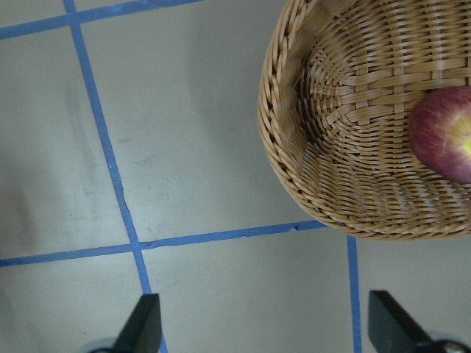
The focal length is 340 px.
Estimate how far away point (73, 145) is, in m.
0.35
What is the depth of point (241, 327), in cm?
41.1
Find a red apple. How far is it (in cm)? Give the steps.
Location: (440, 118)
Opposite edges: (439, 89), (439, 173)
Apparent span = 173 − 89 = 84 px
True span ≈ 7.3 cm
Depth = focal length × true span / apparent span = 340 × 7.3 / 84 = 29.5 cm
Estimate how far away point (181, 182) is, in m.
0.36
